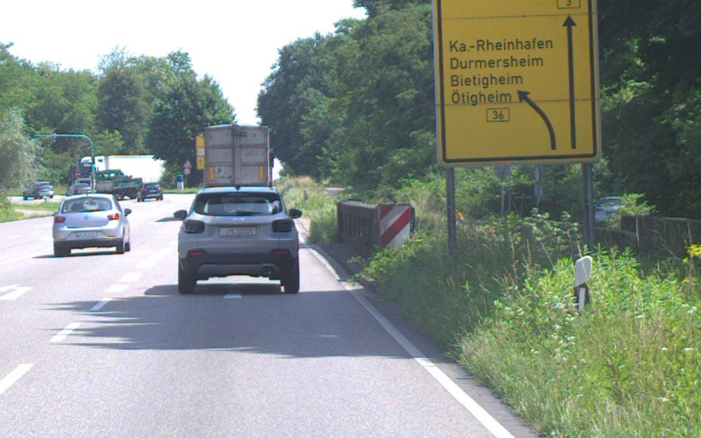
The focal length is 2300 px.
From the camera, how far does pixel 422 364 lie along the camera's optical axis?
20.0 metres

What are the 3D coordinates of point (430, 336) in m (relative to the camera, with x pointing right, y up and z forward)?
(0.83, -1.20, 23.72)

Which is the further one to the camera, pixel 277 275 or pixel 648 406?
pixel 277 275

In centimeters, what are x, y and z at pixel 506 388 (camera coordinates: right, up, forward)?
(120, -131, 1787)

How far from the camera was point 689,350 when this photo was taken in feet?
50.8

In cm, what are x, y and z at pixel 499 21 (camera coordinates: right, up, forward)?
(192, 254, 2980)

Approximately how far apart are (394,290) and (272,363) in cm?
1201

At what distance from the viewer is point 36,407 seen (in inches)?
637

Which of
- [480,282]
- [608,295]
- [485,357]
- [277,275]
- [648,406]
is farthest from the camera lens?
[277,275]

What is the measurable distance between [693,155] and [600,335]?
37613 mm

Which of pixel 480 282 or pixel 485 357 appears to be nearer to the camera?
pixel 485 357

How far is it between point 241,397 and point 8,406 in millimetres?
1831

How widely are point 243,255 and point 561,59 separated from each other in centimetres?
543

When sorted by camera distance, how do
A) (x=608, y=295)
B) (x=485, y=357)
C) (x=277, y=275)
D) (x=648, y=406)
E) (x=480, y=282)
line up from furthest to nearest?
(x=277, y=275) > (x=480, y=282) > (x=485, y=357) > (x=608, y=295) > (x=648, y=406)

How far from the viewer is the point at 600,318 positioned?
17671 mm

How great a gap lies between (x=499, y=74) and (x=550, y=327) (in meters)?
11.3

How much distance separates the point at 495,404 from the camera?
657 inches

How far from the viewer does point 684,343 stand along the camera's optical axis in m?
15.4

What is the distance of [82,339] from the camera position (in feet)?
76.6

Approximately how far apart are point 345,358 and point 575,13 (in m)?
10.2

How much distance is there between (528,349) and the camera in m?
18.1

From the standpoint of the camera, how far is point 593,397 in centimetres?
1522

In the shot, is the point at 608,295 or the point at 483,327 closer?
the point at 608,295
